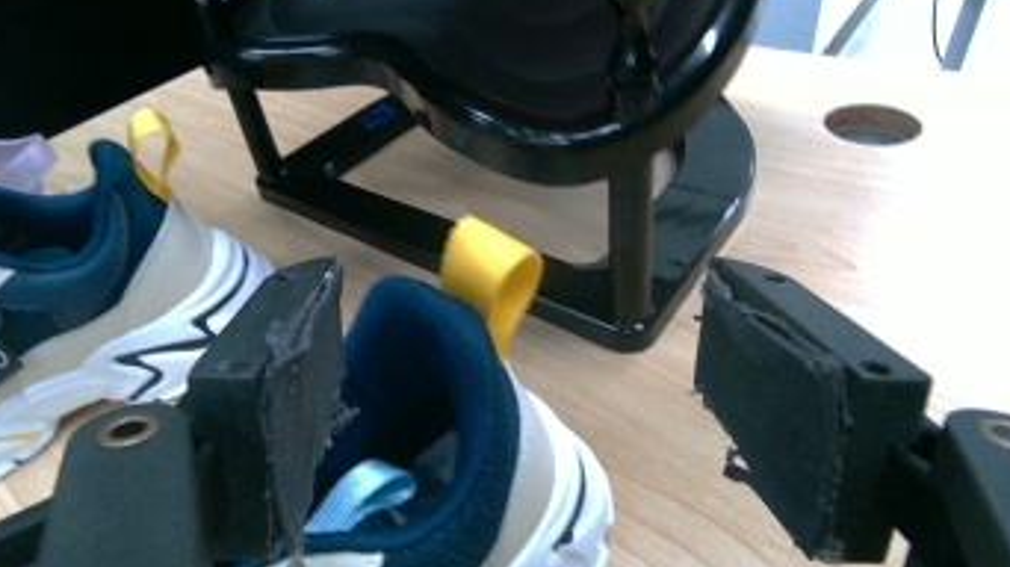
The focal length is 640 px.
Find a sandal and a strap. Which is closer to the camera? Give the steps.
Sandal: at (13, 163), depth ≈ 37.3 cm
Strap: at (491, 264), depth ≈ 15.6 cm
Depths: 15.6 < 37.3
Closer to the camera: strap
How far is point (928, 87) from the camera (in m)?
0.391
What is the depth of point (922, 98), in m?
0.383
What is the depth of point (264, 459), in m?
0.070
